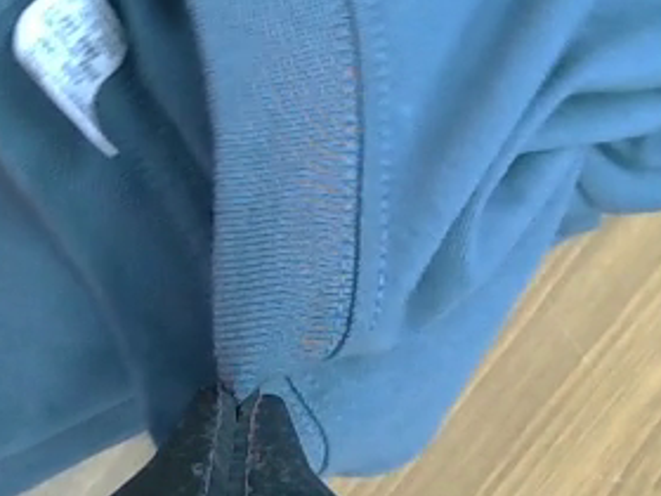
### Work out how far pixel (657, 346) is from the camera's viewpoint.
It's about 0.269 m away.

### Tell which is farther away: pixel (617, 490) or pixel (652, 98).
Pixel (617, 490) sits farther back.

### Depth ordering question: pixel (588, 159) in front of pixel (53, 168) relative to the camera? (Y/N)
N

### Does pixel (367, 206) or pixel (470, 90) sit farther from the camera?
It would be pixel (470, 90).

